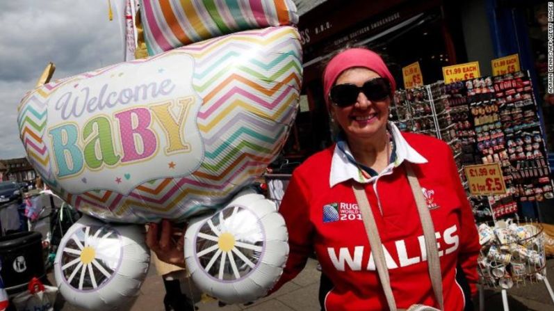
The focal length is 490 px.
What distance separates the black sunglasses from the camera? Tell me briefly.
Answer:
Looks like 1.089 metres.
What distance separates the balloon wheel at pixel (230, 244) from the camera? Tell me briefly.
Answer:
Looks like 1.022 metres.
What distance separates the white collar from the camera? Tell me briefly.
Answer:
Looks like 1.111 metres.
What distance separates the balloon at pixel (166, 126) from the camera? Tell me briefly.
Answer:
Looks like 1.041 metres.
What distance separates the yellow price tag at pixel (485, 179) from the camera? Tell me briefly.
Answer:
Looks like 2.420 metres.
